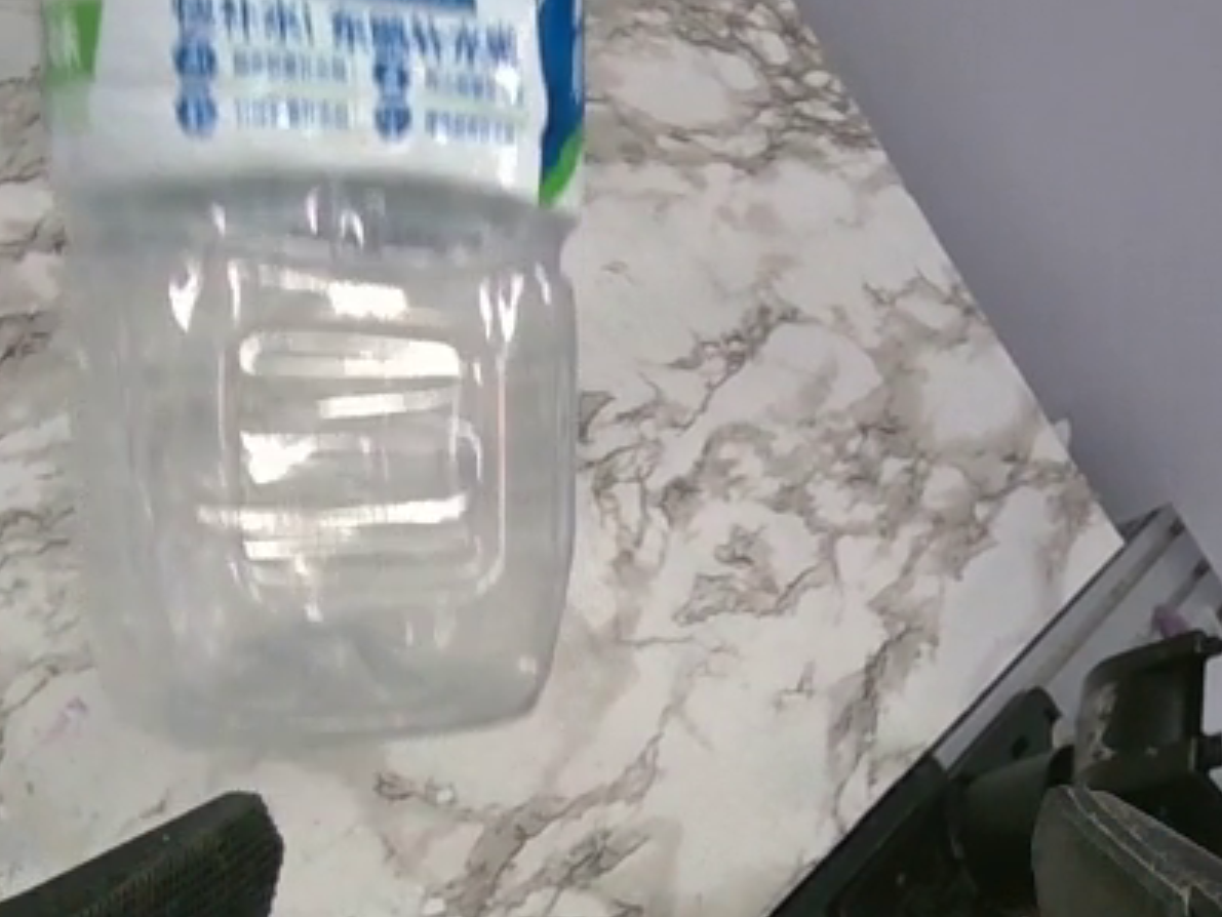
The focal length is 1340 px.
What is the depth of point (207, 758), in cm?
40.4
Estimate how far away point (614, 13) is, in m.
0.646
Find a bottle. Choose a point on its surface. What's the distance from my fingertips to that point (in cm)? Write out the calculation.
Where the fingertips would meet: pixel (651, 817), depth ≈ 14.9 cm
Bottle: pixel (309, 50), depth ≈ 15.1 cm
Forward = object depth - fingertip depth = 15.1 - 14.9 = 0.2 cm
Right of the fingertips ≈ -3.9 cm
Down from the fingertips ≈ -8.7 cm
Total distance = sqrt(forward^2 + right^2 + down^2) = sqrt(0.2^2 + (-3.9)^2 + (-8.7)^2) = 9.5 cm
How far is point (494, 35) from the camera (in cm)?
16.0
